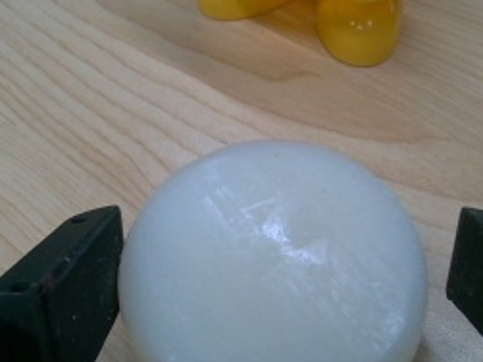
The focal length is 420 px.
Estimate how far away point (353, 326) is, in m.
0.08
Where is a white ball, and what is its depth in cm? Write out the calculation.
Location: (272, 287)
Edge pixels: (120, 291), (424, 291)
Apparent size = 424 - 120 = 304 px
True size ≈ 6.1 cm
Depth = focal length · true size / apparent size = 420 · 6.1 / 304 = 8.4 cm
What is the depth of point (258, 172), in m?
0.10
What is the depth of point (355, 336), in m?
0.08
